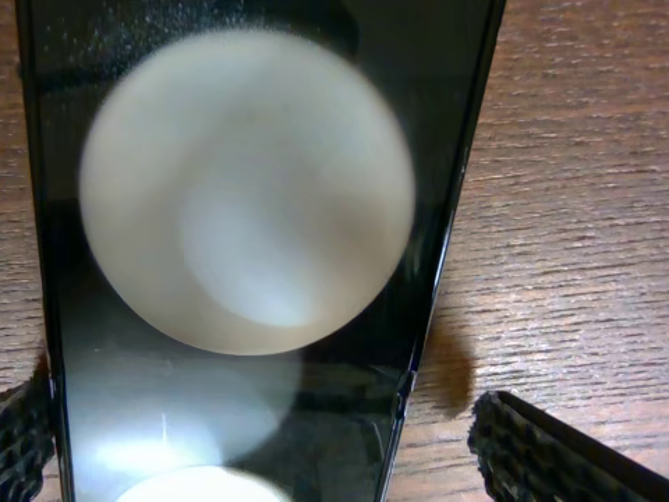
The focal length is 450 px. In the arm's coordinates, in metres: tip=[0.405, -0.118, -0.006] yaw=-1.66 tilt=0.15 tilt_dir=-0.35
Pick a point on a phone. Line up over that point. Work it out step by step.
Phone: pixel (287, 419)
Spot straight below the gripper: (269, 405)
Error right in the image ≈ 0.004 m
Error up in the image ≈ -0.004 m
Image right, in the arm's axes = (cos(yaw), sin(yaw)) = (cos(-1.66), sin(-1.66)) = (-0.089, -0.996)
Image up, in the arm's axes = (-sin(yaw), cos(yaw)) = (0.996, -0.089)
Move = error right × image right + error up × image up = 0.004 × (-0.089, -0.996) + (-0.004) × (0.996, -0.089) = (-0.004, -0.004) m
Target = tip + move = (0.405, -0.118) + (-0.004, -0.004) = (0.401, -0.122) m
Distance to move = √((-0.004)² + (-0.004)²) = 0.006 m
Lined up already (within 0.02 m)? 0.006 < 0.02, so yes
